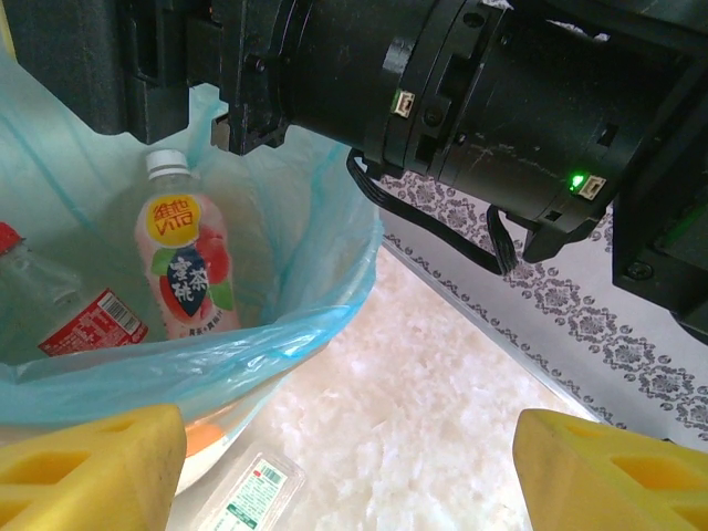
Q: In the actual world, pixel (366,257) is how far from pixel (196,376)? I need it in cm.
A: 9.6 cm
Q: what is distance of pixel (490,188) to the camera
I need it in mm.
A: 135 mm
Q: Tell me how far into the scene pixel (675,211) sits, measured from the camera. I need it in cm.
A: 10.3 cm
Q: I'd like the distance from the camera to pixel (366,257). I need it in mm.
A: 204 mm
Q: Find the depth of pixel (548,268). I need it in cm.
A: 59.5 cm
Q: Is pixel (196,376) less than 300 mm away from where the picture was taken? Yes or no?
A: yes
